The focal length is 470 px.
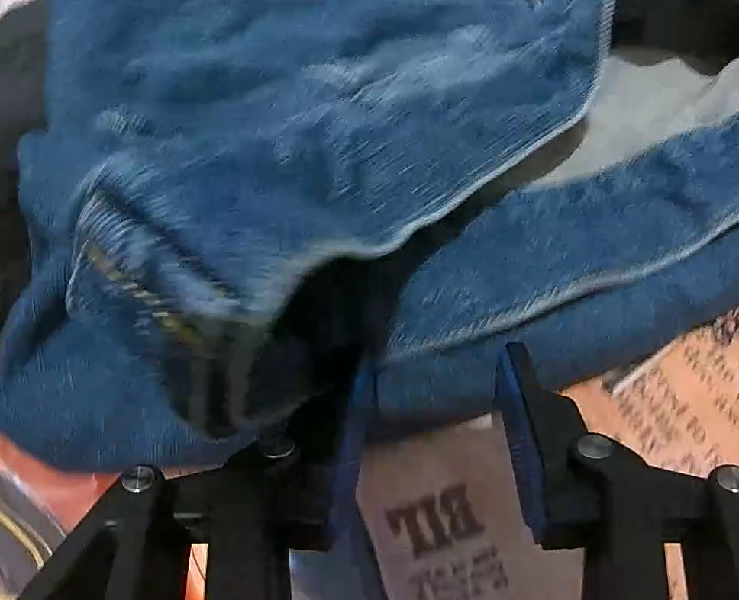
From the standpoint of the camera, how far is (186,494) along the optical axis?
7.5 cm

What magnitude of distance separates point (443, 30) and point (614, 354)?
16.4 centimetres

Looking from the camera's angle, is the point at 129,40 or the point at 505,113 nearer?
the point at 505,113

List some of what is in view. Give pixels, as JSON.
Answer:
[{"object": "blue denim jacket", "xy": [321, 115]}]

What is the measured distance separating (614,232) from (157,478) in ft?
0.456

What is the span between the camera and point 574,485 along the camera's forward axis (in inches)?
2.73

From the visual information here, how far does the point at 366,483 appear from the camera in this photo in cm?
14.7

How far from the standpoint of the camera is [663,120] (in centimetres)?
14.2

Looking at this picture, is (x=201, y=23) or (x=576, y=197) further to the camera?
(x=201, y=23)

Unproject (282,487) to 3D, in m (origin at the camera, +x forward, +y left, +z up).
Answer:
(0.074, 0.015, -0.032)

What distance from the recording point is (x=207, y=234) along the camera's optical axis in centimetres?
7.9

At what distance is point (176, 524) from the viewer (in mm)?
71

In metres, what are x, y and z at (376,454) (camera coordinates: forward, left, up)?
(0.150, -0.001, -0.051)

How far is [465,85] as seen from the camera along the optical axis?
117mm

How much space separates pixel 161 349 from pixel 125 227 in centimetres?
2.3

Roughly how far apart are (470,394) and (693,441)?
8.2cm

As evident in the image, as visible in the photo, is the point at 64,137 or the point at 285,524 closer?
the point at 285,524

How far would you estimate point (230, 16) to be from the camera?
0.170 metres
